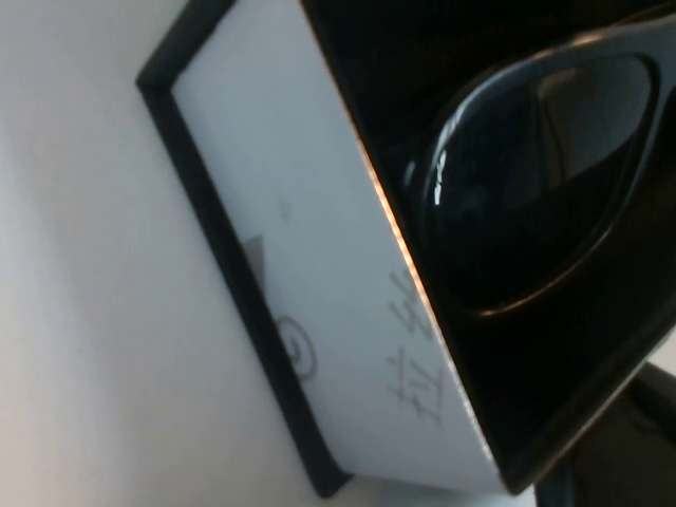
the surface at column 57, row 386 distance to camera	3.1 in
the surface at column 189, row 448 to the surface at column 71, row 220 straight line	1.3 in
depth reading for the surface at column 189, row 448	3.4 in
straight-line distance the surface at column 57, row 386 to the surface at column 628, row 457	2.7 in
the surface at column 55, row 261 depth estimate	3.2 in
